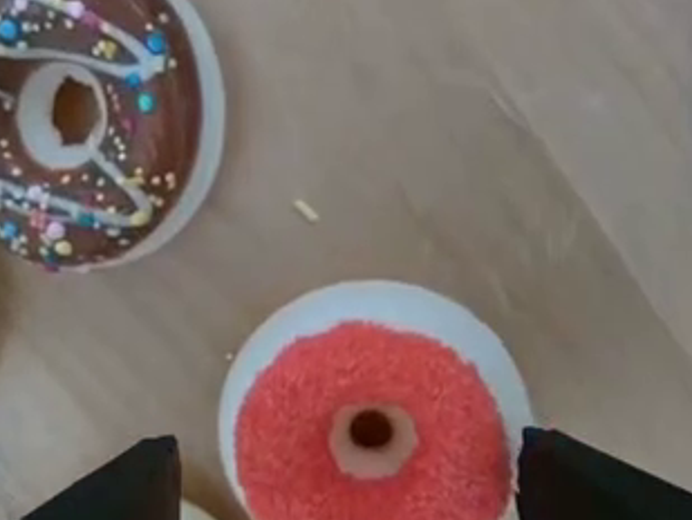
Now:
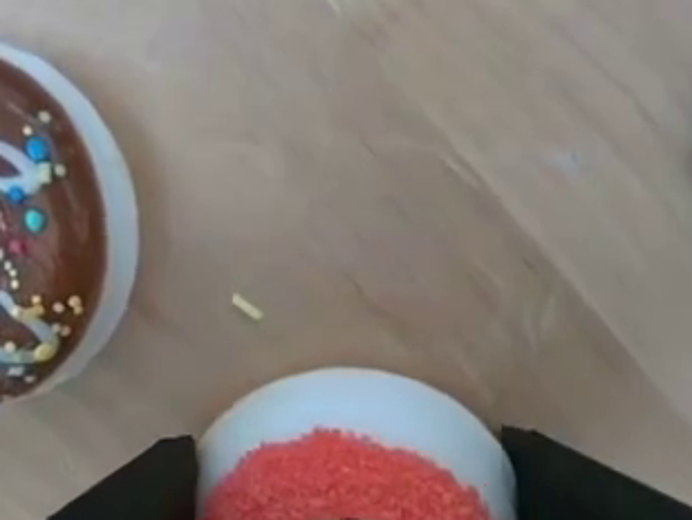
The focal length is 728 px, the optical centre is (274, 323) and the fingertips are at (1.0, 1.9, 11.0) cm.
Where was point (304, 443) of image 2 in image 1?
[333, 333]
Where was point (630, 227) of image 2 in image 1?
[646, 168]
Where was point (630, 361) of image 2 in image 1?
[635, 287]
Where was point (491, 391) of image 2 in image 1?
[510, 301]
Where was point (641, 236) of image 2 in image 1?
[656, 177]
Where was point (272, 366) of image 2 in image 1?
[323, 264]
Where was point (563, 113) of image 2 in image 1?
[598, 62]
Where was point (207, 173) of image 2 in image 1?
[286, 89]
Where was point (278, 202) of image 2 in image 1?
[346, 120]
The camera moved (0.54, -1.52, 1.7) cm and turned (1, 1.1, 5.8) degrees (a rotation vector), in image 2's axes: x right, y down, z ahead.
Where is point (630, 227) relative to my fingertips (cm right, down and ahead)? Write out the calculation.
Match in image 1: (646, 168)
Lens distortion: small
Without the rotation = (646, 168) rotated by (-1, -1.1, -5.8) degrees = (611, 147)
Parallax in y = 147 − 227 = -80 px
Pixels from centre = 147 − 323 = -176 px
Depth = (focal length × move down − pixels from centre × move ahead) / parallax = (728 × (-1.52) − (-176) × 1.7) / (-80) = (-1106.56 − (-299.2)) / (-80) = -807.36 / (-80) = 10.1 cm
Right of the camera = (x − centre x) × depth / focal length = (630 − 274) × 10.1 / 728 = 4.9 cm
Down from the camera = (y − centre y) × depth / focal length = (227 − 323) × 10.1 / 728 = -1.3 cm
From the fingertips = (right, down, depth) − fingertips = (4.9, -1.3, 10.1) − (1.0, 1.9, 11.0) = (3.9, -3.2, -0.9) cm
Between the fingers? no
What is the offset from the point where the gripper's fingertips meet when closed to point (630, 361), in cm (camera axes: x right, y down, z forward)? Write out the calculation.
Match in image 1: (635, 287)
Lens distortion: small
Without the rotation = (635, 287) rotated by (-1, -1.1, -5.8) degrees = (613, 265)
Parallax in y = 265 − 361 = -96 px
Pixels from centre = 265 − 323 = -58 px
Depth = (focal length × move down − pixels from centre × move ahead) / parallax = (728 × (-1.52) − (-58) × 1.7) / (-96) = (-1106.56 − (-98.6)) / (-96) = -1007.96 / (-96) = 10.5 cm
Right of the camera = (x − centre x) × depth / focal length = (630 − 274) × 10.5 / 728 = 5.1 cm
Down from the camera = (y − centre y) × depth / focal length = (361 − 323) × 10.5 / 728 = 0.5 cm
From the fingertips = (right, down, depth) − fingertips = (5.1, 0.5, 10.5) − (1.0, 1.9, 11.0) = (4.1, -1.4, -0.5) cm
Between the fingers? maybe
